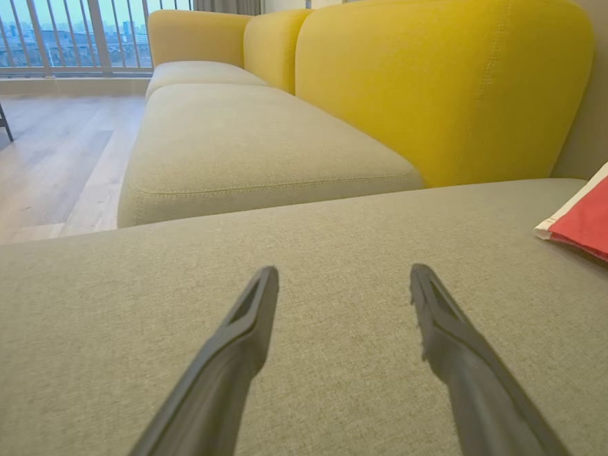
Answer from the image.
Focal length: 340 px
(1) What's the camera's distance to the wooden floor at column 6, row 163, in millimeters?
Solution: About 1635 millimeters.
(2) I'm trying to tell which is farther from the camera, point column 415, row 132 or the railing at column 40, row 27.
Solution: The railing at column 40, row 27, I'd say.
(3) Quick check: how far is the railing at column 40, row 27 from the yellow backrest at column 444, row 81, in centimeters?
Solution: Close to 392.4 centimeters.
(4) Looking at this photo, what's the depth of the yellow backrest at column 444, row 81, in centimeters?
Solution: Estimated at 65.6 centimeters.
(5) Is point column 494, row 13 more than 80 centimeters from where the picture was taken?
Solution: no
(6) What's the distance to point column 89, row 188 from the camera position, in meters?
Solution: About 1.408 meters.
